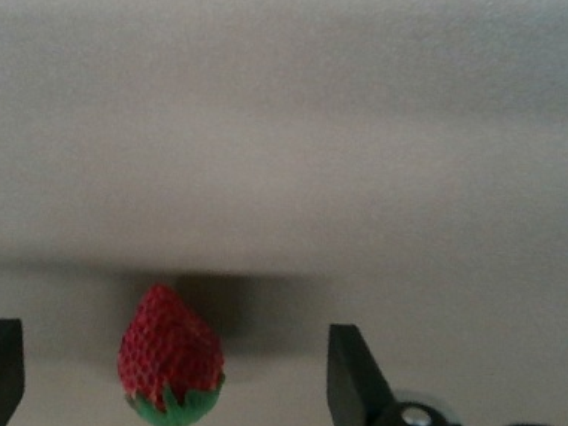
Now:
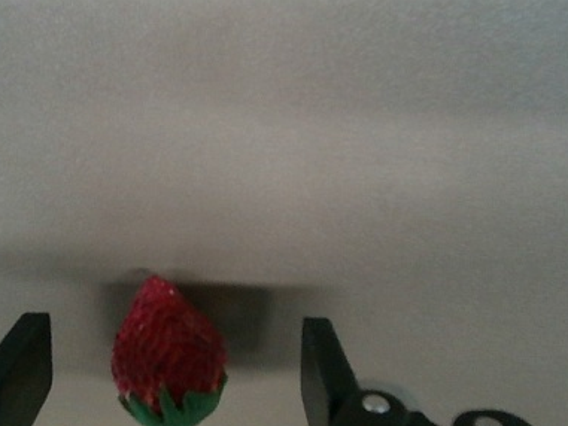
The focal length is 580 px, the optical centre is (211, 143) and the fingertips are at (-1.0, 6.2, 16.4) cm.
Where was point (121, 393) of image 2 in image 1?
[127, 392]
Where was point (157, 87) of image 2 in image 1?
[158, 93]
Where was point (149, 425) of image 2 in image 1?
[154, 421]
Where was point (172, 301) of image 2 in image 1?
[174, 307]
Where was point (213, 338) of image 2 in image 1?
[212, 341]
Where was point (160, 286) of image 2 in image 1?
[163, 293]
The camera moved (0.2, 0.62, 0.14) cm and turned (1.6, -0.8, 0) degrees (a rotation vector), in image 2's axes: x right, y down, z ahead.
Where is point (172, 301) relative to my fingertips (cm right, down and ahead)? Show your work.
Match in image 1: (174, 307)
Lens distortion: small
Corrected for the turn = (174, 307) rotated by (-1.6, 0.8, 0) degrees = (182, 324)
Parallax in y = 324 - 301 = 23 px
Pixels from centre = 324 - 143 = 181 px
Depth = (focal length * move down - pixels from centre * move ahead) / parallax = (580 * 0.62 - 181 * 0.14) / 23 = (359.6 - 25.34) / 23 = 334.26 / 23 = 14.5 cm
Right of the camera = (x - centre x) * depth / focal length = (172 - 211) * 14.5 / 580 = -1.0 cm
Down from the camera = (y - centre y) * depth / focal length = (301 - 143) * 14.5 / 580 = 4.0 cm
Offset = (right, down, depth) - fingertips = (-1.0, 4.0, 14.5) - (-1.0, 6.2, 16.4) = (0.0, -2.2, -1.9) cm
Is that point where the fingertips would close? no
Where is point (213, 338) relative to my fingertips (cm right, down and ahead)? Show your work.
Match in image 1: (212, 341)
Lens distortion: small
Corrected for the turn = (212, 341) rotated by (-1.6, 0.8, 0) degrees = (220, 359)
Parallax in y = 359 - 338 = 21 px
Pixels from centre = 359 - 143 = 216 px
Depth = (focal length * move down - pixels from centre * move ahead) / parallax = (580 * 0.62 - 216 * 0.14) / 21 = (359.6 - 30.24) / 21 = 329.36 / 21 = 15.7 cm
Right of the camera = (x - centre x) * depth / focal length = (213 - 211) * 15.7 / 580 = 0.1 cm
Down from the camera = (y - centre y) * depth / focal length = (338 - 143) * 15.7 / 580 = 5.3 cm
Offset = (right, down, depth) - fingertips = (0.1, 5.3, 15.7) - (-1.0, 6.2, 16.4) = (1.1, -0.9, -0.7) cm
Is that point where the fingertips would close? yes
